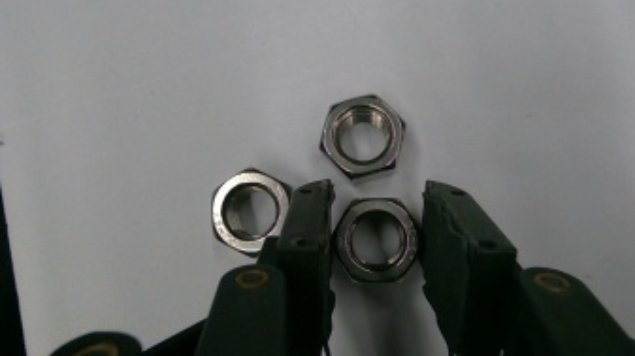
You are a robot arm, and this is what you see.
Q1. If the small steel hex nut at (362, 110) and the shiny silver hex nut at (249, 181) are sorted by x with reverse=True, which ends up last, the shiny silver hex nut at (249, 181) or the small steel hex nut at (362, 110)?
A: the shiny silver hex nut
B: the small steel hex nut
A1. A: the shiny silver hex nut

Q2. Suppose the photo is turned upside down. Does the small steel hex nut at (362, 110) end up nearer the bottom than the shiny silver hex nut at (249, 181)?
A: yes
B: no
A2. A: yes

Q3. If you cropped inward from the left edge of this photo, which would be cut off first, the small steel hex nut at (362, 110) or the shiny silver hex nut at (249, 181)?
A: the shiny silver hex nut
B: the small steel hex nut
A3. A: the shiny silver hex nut

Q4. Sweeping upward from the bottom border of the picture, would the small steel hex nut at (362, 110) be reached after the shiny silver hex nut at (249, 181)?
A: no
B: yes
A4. B: yes

